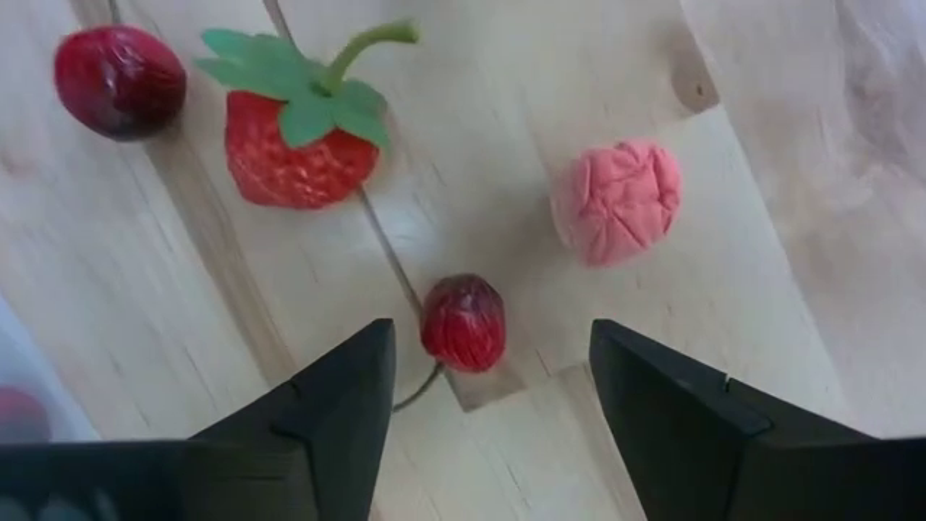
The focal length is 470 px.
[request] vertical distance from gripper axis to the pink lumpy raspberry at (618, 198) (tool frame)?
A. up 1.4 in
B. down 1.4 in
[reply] A
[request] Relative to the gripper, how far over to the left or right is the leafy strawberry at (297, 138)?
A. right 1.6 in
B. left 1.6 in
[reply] B
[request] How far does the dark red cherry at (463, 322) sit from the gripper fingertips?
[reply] 0.5 in.
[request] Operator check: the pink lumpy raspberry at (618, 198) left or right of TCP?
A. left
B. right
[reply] B
